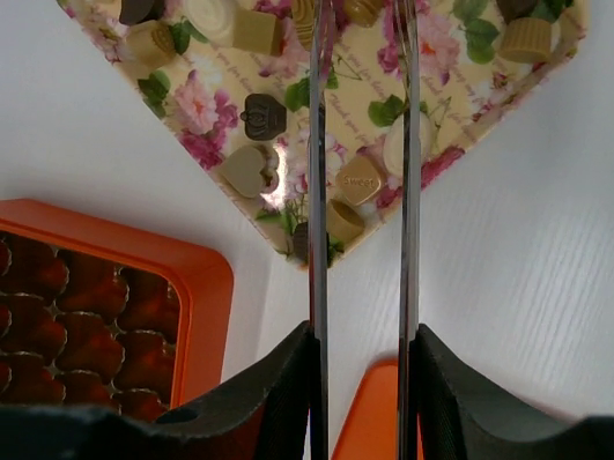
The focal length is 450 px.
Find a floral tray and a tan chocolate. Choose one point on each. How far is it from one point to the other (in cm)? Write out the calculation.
Floral tray: pixel (471, 87), depth: about 24.8 cm
Tan chocolate: pixel (150, 43), depth: about 25.0 cm
Gap across the image: about 18.0 cm
Depth gap = 25.0 - 24.8 = 0.2 cm
Total distance = sqrt(gap across the image^2 + depth gap^2) = sqrt(18.0^2 + 0.2^2) = 18.0 cm
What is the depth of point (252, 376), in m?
0.095
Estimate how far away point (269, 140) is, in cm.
27.3
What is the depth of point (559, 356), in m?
0.279
